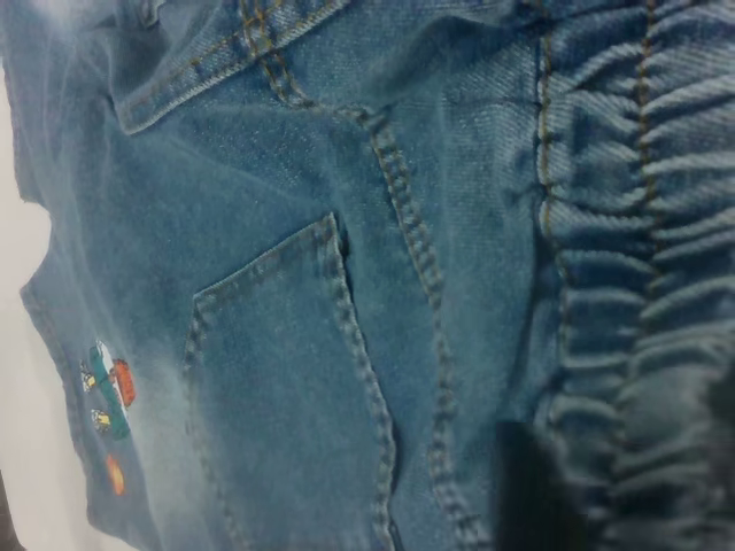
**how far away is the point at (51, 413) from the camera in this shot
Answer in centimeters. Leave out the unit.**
62.4

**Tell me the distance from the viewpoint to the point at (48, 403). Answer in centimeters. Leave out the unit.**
62.1

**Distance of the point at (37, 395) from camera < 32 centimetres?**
no

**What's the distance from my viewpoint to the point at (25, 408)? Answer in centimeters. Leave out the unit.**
68.1

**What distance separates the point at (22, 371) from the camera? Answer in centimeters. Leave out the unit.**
66.3

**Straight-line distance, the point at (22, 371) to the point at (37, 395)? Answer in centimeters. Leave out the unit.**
3.6

